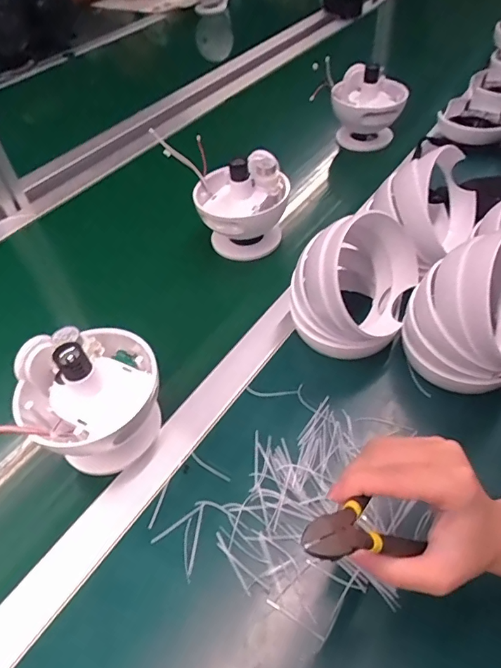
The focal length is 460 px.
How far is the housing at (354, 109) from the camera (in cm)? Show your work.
Edges: (309, 100), (392, 132)
Physical size ≈ 14.4 cm
Apparent size = √((392 - 309)² + (132 - 100)²) = 89 px
Depth = focal length × physical size / apparent size = 460 × 14.4 / 89 = 74.4 cm
